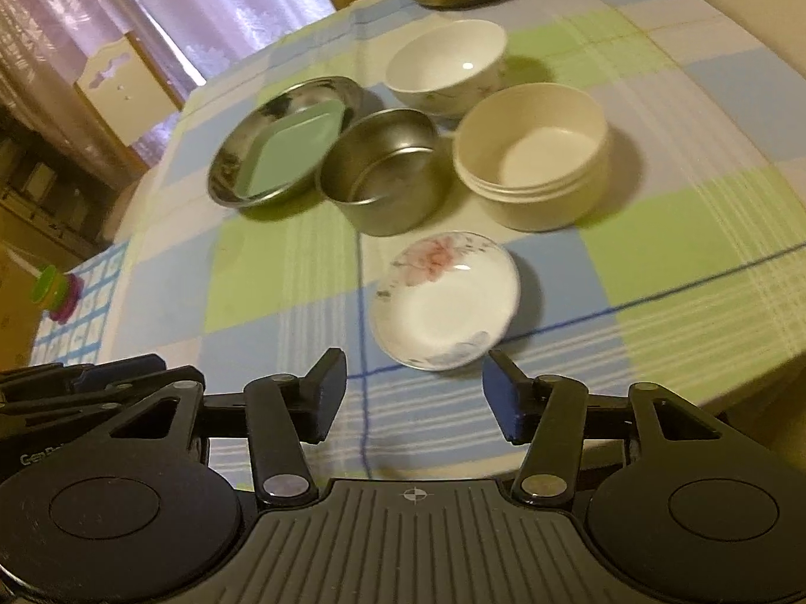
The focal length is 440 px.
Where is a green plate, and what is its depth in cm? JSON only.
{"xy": [292, 146], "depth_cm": 51.3}
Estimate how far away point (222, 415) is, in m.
0.084
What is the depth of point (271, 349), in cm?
35.2
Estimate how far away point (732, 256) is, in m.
0.238
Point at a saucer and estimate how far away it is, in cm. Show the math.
Position in the image: (445, 299)
Edge pixels: (408, 366), (481, 235)
Size in the image = √((481 - 408)² + (366 - 235)²) = 150 px
Real size ≈ 10.3 cm
Depth = focal length × real size / size in the image = 440 × 10.3 / 150 = 30.2 cm
